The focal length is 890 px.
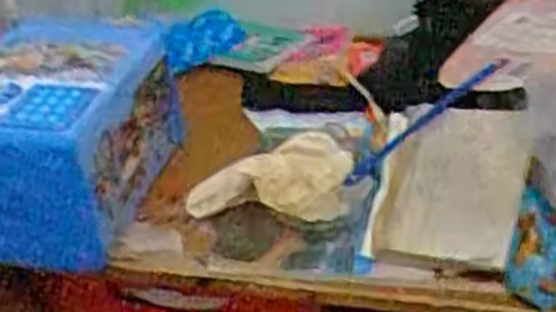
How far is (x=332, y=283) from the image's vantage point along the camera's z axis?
2.184ft

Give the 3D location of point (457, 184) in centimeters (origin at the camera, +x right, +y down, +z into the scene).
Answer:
(12.8, 2.1, 63.0)

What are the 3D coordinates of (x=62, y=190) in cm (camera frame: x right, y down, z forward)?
(-15.9, 2.5, 69.2)

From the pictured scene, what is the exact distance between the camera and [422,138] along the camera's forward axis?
2.119ft

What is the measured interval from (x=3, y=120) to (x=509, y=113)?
37.2cm

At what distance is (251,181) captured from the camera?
702 mm

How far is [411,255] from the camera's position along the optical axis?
638 mm

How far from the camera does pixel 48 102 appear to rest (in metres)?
0.70

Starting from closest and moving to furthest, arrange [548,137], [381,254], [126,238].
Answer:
[548,137], [381,254], [126,238]

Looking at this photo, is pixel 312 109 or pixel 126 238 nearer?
pixel 126 238

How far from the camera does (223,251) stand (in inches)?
28.25

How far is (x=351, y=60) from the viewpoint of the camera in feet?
3.09

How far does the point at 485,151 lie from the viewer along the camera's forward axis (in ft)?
2.03

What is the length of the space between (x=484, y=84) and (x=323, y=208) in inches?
5.99

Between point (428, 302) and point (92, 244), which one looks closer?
point (428, 302)

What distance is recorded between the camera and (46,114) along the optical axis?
0.68 meters

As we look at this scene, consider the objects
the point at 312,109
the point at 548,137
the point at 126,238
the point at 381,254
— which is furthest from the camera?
the point at 312,109

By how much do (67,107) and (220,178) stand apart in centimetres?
12.8

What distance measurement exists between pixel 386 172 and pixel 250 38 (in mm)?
379

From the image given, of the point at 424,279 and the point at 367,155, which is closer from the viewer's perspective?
the point at 424,279

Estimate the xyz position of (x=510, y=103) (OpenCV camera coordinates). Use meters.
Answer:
(0.166, -0.037, 0.624)

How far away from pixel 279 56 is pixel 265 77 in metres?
0.04

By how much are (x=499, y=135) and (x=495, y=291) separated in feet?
0.36
